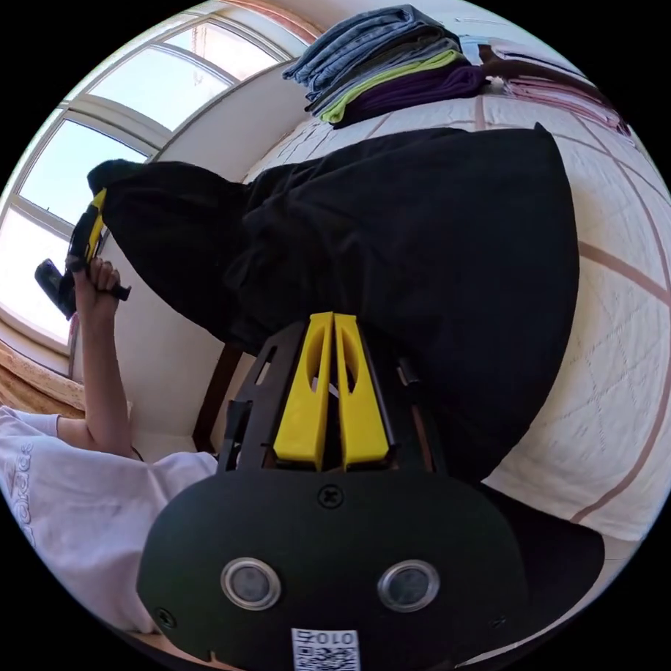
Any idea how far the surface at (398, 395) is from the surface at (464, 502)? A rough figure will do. 5 centimetres.
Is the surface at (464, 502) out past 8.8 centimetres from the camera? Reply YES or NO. NO.
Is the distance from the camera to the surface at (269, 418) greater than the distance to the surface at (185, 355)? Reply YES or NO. NO.
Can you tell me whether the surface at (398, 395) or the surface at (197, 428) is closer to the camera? The surface at (398, 395).
